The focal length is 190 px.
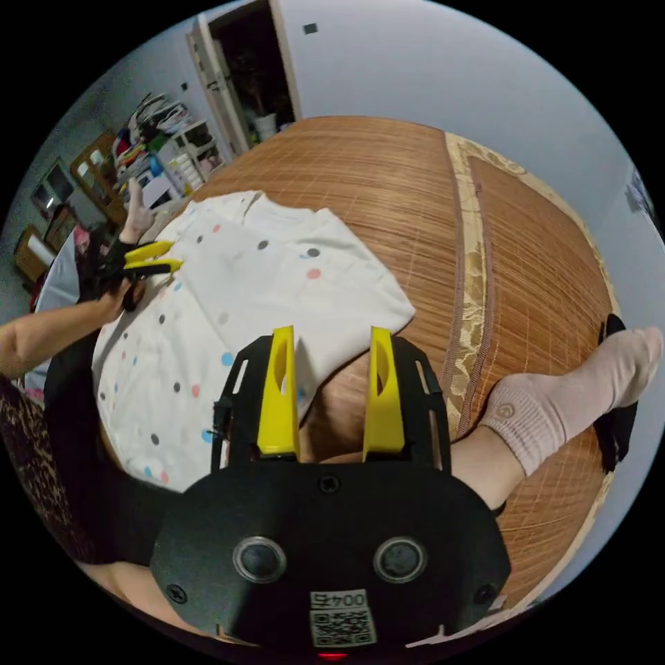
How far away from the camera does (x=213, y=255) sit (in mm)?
385

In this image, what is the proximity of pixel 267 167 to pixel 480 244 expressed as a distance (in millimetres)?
770

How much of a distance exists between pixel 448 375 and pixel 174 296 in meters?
0.611

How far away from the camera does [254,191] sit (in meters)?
0.456

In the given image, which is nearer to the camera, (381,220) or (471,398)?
(471,398)

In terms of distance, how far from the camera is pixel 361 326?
0.289 meters

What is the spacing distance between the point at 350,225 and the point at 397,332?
26.6 cm

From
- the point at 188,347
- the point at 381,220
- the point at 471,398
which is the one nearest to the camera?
the point at 471,398

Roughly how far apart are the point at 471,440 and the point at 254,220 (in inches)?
25.33

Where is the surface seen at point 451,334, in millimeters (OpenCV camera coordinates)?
(198, -5, 291)

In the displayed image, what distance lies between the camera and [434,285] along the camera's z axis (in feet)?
1.063

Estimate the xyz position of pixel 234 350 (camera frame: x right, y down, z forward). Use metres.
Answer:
(-0.175, 0.023, 0.308)

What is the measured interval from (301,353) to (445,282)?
11.54 inches

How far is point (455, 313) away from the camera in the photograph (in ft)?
0.991

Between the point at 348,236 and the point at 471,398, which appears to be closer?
the point at 471,398

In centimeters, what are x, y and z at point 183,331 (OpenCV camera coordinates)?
(-32.2, -1.2, 33.6)

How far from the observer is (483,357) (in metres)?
0.277

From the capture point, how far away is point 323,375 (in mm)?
280

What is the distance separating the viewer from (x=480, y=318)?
0.295m

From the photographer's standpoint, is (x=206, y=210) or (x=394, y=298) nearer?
(x=394, y=298)

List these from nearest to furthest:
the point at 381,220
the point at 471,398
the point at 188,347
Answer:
the point at 471,398 → the point at 188,347 → the point at 381,220

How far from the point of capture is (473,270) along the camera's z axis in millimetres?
327

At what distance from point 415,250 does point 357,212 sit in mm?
172
